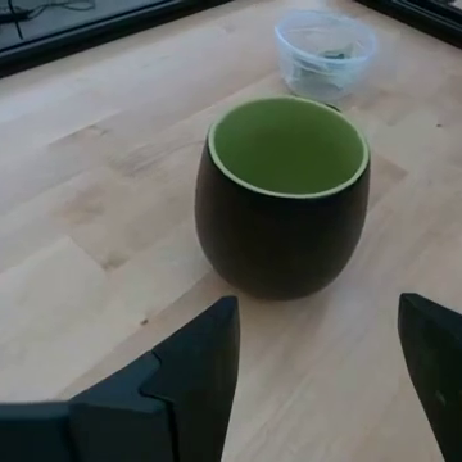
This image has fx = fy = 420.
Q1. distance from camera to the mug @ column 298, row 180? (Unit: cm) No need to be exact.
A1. ~27 cm

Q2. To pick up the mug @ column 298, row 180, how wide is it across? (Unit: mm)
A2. ~94 mm

